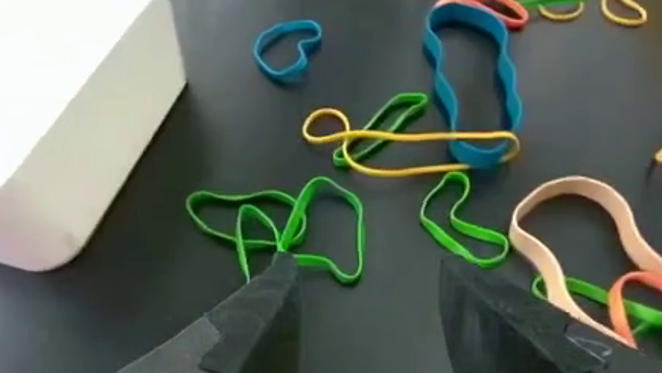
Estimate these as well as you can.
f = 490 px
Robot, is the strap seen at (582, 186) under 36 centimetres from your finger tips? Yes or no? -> yes
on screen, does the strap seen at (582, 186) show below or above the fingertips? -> above
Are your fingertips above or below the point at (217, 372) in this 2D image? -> above
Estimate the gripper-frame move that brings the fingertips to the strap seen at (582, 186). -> 13.8 centimetres right / 4.1 centimetres down / 17.4 centimetres forward
